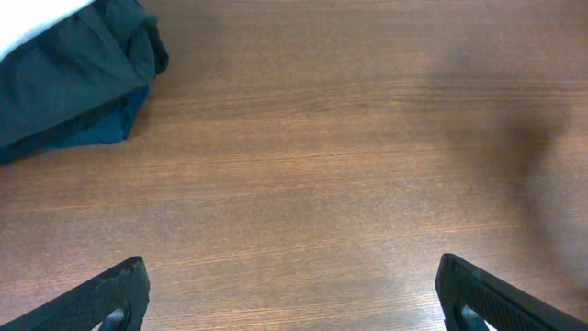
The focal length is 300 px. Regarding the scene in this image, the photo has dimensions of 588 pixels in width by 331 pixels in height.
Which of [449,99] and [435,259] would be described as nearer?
[435,259]

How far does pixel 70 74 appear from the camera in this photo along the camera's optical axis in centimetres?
25.6

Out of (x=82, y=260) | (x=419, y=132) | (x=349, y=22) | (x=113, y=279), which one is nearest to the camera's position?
(x=113, y=279)

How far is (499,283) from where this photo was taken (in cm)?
7.2

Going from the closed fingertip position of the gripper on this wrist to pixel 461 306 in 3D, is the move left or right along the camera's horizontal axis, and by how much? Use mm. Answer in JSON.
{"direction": "right", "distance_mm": 48}

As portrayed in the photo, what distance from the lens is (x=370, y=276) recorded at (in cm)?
32.5

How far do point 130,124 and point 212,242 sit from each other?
0.16 m

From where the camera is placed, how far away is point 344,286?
1.046 feet

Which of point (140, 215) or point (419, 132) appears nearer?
point (140, 215)

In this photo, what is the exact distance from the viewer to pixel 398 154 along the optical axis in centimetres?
37.6

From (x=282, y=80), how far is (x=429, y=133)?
206mm

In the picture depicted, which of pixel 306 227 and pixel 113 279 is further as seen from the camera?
pixel 306 227

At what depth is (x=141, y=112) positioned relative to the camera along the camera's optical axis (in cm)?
36.3

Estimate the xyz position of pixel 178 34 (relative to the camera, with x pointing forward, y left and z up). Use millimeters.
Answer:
(406, 160, 180)

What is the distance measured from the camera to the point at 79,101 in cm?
26.4

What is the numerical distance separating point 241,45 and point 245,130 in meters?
0.13

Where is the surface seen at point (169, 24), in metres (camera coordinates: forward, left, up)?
(0.411, 0.175, 0.196)

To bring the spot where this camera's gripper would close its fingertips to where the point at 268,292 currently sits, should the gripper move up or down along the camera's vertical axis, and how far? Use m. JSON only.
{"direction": "down", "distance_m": 0.098}

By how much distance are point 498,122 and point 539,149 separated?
0.208ft

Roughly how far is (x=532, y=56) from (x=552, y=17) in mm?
102

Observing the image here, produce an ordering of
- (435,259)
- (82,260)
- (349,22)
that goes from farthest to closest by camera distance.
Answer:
(349,22) > (435,259) > (82,260)

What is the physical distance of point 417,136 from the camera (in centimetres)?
38.7

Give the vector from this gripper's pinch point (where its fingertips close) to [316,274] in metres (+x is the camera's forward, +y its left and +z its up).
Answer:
(0.225, -0.024, -0.083)

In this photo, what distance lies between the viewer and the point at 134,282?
87 millimetres

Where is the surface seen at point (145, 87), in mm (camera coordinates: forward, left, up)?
(352, 177, 93)

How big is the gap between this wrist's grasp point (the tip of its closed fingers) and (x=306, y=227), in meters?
0.24

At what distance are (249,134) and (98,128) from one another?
16.3cm
